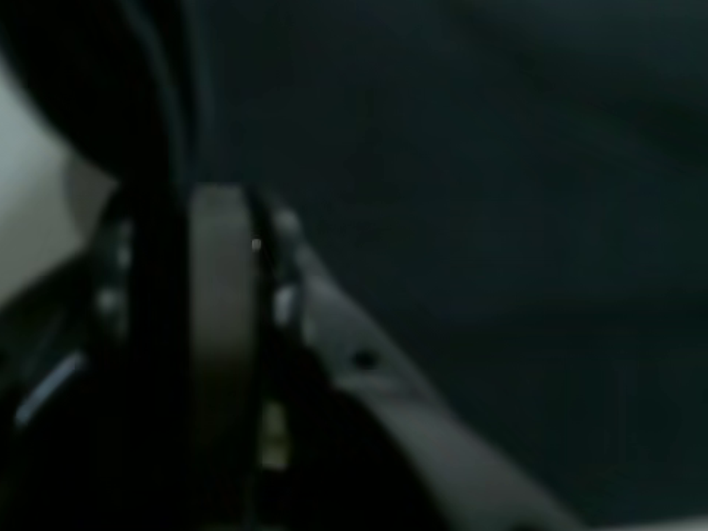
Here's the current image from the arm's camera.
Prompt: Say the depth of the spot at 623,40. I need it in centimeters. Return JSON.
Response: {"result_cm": 21.6}

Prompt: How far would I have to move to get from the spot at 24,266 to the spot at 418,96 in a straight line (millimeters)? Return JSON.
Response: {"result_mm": 103}

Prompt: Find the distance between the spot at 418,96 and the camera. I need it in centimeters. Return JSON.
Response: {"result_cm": 19.5}

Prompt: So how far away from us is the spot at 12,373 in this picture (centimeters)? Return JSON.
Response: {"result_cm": 7.8}

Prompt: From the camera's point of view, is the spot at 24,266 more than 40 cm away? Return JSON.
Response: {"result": false}

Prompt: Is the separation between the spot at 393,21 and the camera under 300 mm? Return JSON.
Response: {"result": true}

